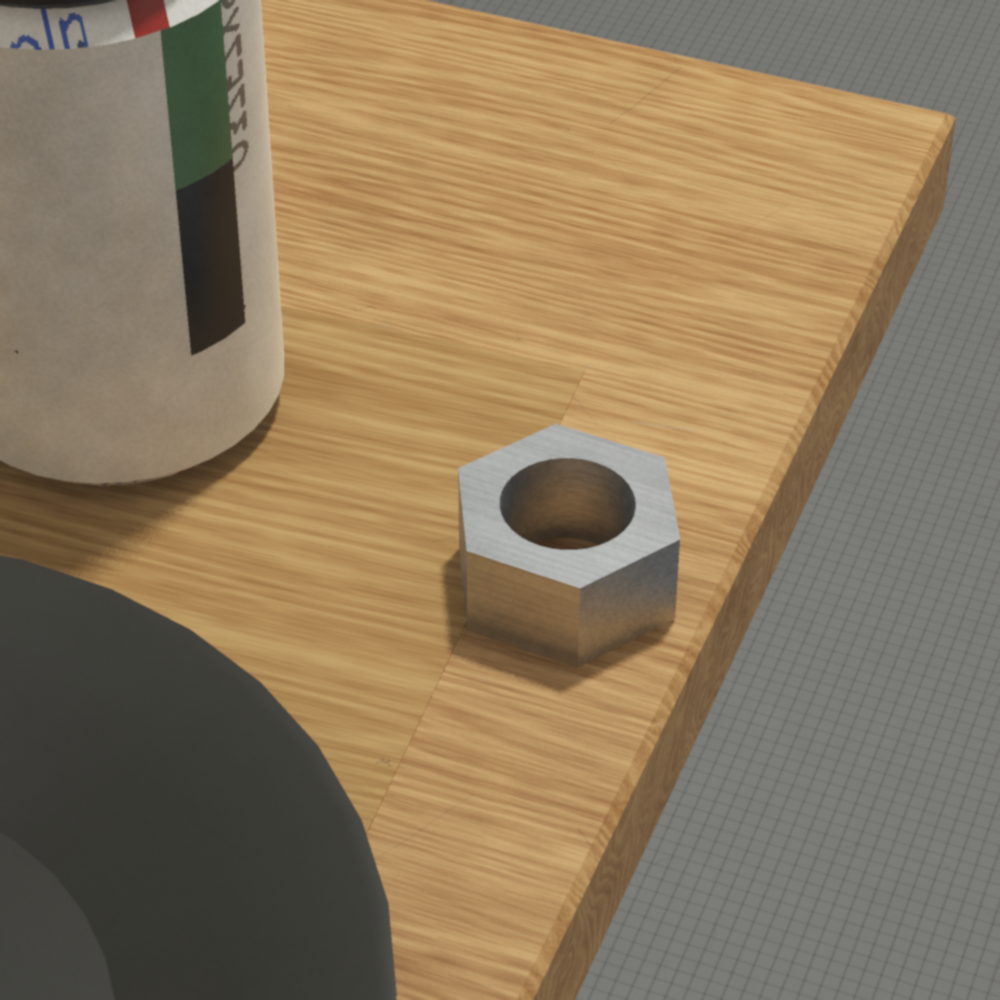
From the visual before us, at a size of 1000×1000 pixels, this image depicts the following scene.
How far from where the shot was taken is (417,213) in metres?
0.603

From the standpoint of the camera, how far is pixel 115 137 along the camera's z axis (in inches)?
18.76

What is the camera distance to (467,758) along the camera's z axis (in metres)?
0.485

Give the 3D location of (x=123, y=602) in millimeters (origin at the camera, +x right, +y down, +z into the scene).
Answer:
(-66, 18, 484)

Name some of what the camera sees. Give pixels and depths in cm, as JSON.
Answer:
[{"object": "nut", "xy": [567, 585], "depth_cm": 48.8}]

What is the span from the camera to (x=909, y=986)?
162.4cm

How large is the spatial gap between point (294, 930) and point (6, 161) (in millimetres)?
144

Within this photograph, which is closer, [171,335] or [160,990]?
[160,990]

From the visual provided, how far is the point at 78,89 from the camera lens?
1.537 ft

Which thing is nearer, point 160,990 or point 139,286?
point 160,990

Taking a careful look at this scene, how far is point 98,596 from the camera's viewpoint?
486 millimetres

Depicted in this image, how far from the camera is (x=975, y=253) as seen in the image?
2147 millimetres

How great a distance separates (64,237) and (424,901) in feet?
0.438

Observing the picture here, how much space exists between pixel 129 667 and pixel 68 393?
63 mm

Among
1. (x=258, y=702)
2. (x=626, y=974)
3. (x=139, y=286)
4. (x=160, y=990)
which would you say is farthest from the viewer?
(x=626, y=974)

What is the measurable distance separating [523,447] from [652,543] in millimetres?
35

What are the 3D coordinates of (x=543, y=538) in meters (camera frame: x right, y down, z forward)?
(0.008, 0.007, 0.525)

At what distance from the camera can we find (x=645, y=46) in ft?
7.747
